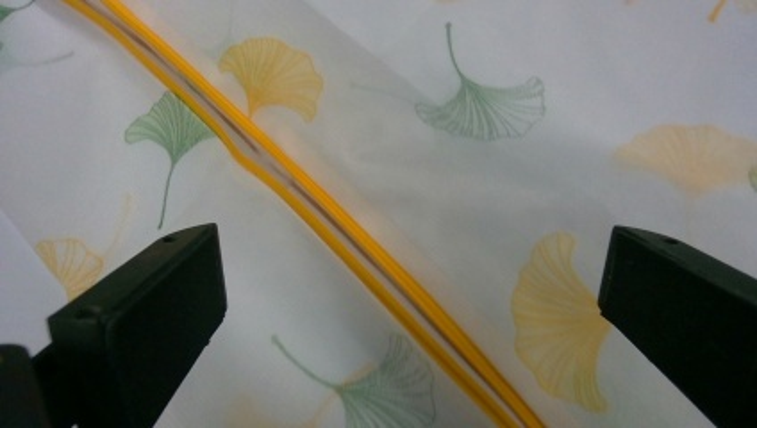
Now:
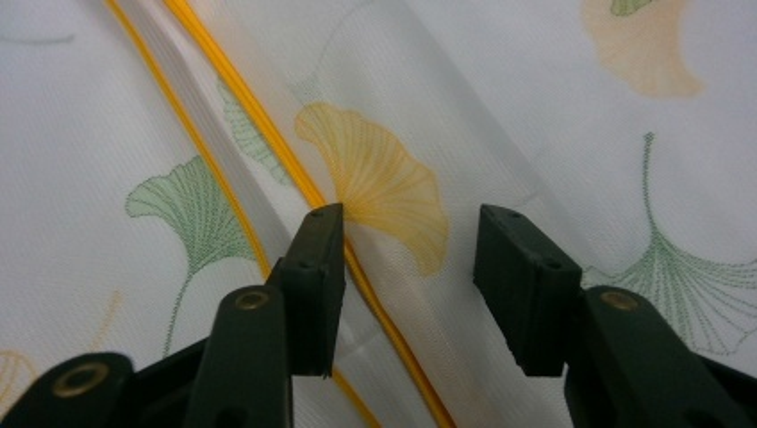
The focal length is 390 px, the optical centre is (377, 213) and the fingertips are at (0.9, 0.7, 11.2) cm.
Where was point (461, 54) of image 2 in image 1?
out of view
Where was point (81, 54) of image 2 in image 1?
[81, 60]
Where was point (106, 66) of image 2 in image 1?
[98, 62]
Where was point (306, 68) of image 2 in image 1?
[220, 36]
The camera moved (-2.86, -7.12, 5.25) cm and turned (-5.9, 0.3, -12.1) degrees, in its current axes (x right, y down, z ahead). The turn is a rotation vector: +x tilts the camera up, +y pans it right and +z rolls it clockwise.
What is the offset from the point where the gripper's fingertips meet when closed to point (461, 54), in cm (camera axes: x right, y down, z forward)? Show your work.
Match in image 1: out of view, so can't triangulate
Depth ≈ 11.8 cm
Right of the camera = (x - centre x) * depth / focal length = (461 - 377) * 11.8 / 390 = 2.5 cm
Down from the camera = (y - centre y) * depth / focal length = (54 - 213) * 11.8 / 390 = -4.8 cm
From the fingertips = (right, down, depth) - fingertips = (2.5, -4.8, 11.8) - (0.9, 0.7, 11.2) = (1.6, -5.5, 0.6) cm
Is that point where the fingertips would close? no
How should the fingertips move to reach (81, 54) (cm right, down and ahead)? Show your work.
Match in image 1: (81, 60)
Lens distortion: small
With the camera's turn undone = (81, 60) rotated by (5.9, -0.3, 12.1) degrees = (106, -53)
Disparity in y = -53 - 54 = -107 px
Pixels from centre = -53 - 213 = -266 px
Depth = (focal length * move down - pixels from centre * move ahead) / disparity = (390 * (-7.12) - (-266) * 5.25) / (-107) = (-2776.8 - (-1396.5)) / (-107) = -1380.3 / (-107) = 12.9 cm
Right of the camera = (x - centre x) * depth / focal length = (81 - 377) * 12.9 / 390 = -9.8 cm
Down from the camera = (y - centre y) * depth / focal length = (54 - 213) * 12.9 / 390 = -5.3 cm
From the fingertips = (right, down, depth) - fingertips = (-9.8, -5.3, 12.9) - (0.9, 0.7, 11.2) = (-10.7, -6.0, 1.7) cm
Is that point where the fingertips would close? no
